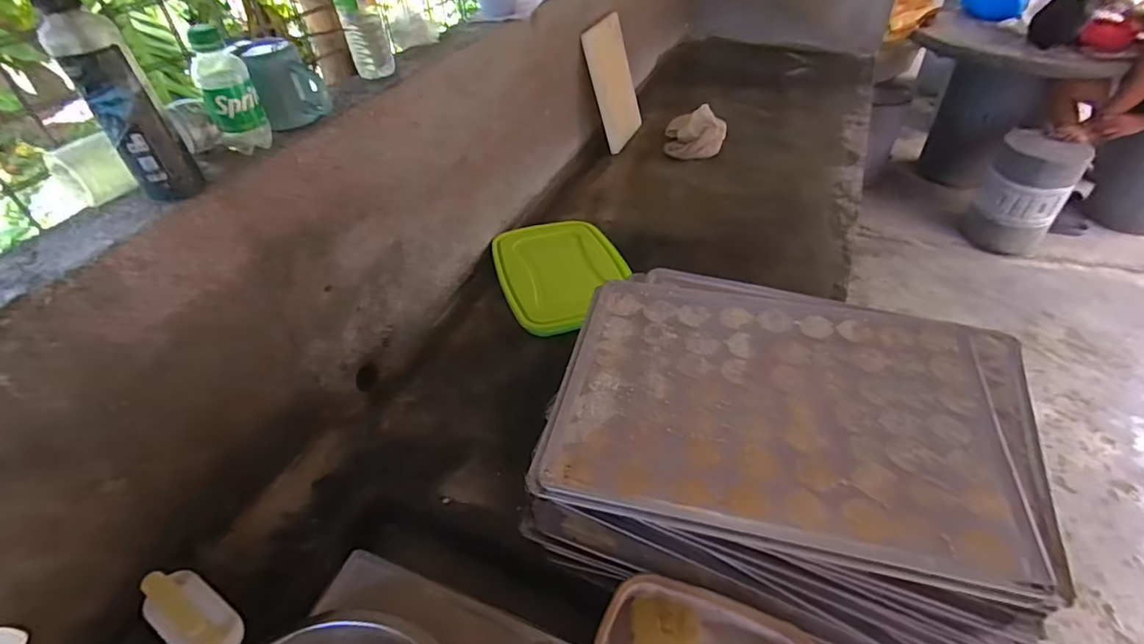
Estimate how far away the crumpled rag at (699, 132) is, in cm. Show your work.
Edges: (664, 132), (727, 132)
Real size ≈ 15.9 cm
Apparent size = 727 - 664 = 63 px
Focal length ≈ 550 px
Distance from the camera = focal length × real size / apparent size = 550 × 15.9 / 63 = 138.8 cm
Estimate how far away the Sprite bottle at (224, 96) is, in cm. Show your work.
Edges: (198, 23), (251, 153)
Real size ≈ 15.2 cm
Apparent size = √((251 - 198)² + (153 - 23)²) = 140 px
Distance from the camera = focal length × real size / apparent size = 550 × 15.2 / 140 = 59.7 cm
